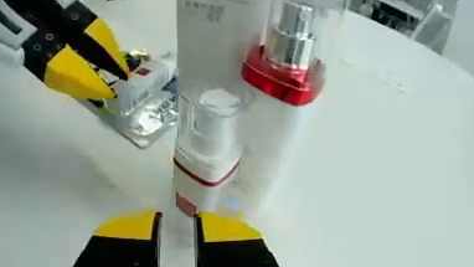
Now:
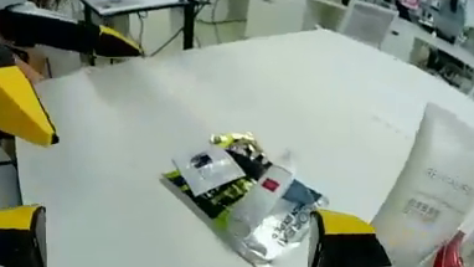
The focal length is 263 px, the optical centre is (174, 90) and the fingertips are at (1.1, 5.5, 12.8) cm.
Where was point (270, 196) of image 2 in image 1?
[141, 78]
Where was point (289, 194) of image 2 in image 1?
[169, 86]
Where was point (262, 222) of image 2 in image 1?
[140, 107]
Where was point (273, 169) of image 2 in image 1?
[151, 63]
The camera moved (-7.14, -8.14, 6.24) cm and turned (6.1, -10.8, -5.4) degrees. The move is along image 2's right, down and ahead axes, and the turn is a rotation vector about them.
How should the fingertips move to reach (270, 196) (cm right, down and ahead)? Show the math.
In image 1: (141, 78)
Lens distortion: too large to triangulate
Depth by eye ≈ 22.0 cm
Right of the camera ≈ 8.9 cm
Down from the camera ≈ 9.9 cm
From the fingertips = (right, down, depth) - fingertips = (8.9, 9.9, 22.0) - (1.1, 5.5, 12.8) = (7.8, 4.4, 9.2) cm
Between the fingers? no
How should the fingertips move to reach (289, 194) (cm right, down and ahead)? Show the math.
In image 1: (169, 86)
Lens distortion: too large to triangulate
Depth by eye ≈ 25.3 cm
Right of the camera ≈ 12.6 cm
Down from the camera ≈ 11.5 cm
From the fingertips = (right, down, depth) - fingertips = (12.6, 11.5, 25.3) - (1.1, 5.5, 12.8) = (11.5, 6.0, 12.5) cm
Between the fingers? no
